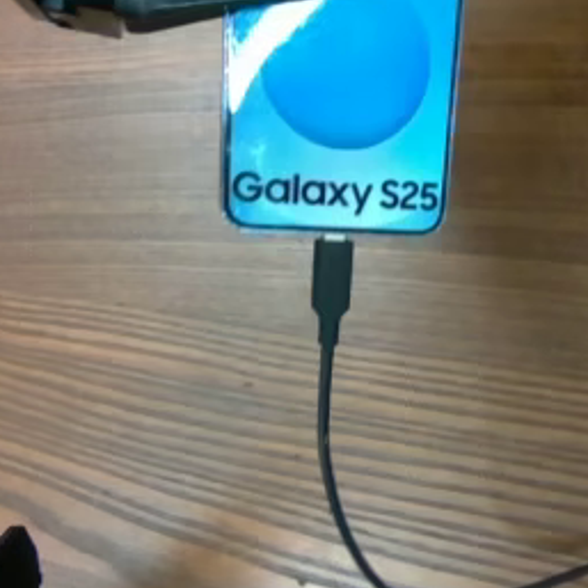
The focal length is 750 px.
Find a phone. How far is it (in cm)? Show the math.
Location: (342, 58)
Edges: (227, 52), (455, 68)
Size in the image = √((455 - 227)² + (68 - 52)²) = 229 px
Actual size ≈ 6.6 cm
Depth = focal length × actual size / size in the image = 750 × 6.6 / 229 = 21.6 cm
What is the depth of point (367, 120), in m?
0.218
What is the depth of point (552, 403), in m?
0.313
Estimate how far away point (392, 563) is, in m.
0.342
